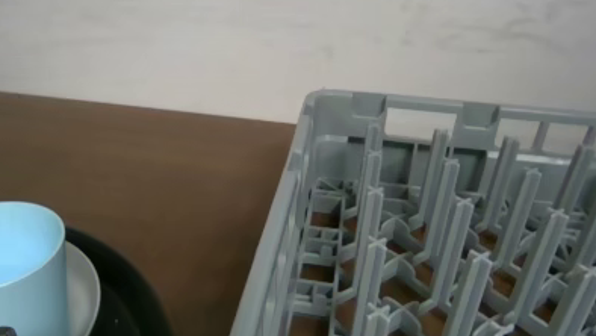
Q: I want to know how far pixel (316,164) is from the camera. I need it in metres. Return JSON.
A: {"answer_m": 0.464}
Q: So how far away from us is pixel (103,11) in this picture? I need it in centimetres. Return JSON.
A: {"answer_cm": 61.0}
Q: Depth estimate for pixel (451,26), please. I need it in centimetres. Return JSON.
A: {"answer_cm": 56.0}
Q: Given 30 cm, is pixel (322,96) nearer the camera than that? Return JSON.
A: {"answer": false}
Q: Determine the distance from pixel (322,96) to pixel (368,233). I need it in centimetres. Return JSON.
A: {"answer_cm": 14.9}
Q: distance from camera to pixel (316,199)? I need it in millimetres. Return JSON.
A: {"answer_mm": 451}
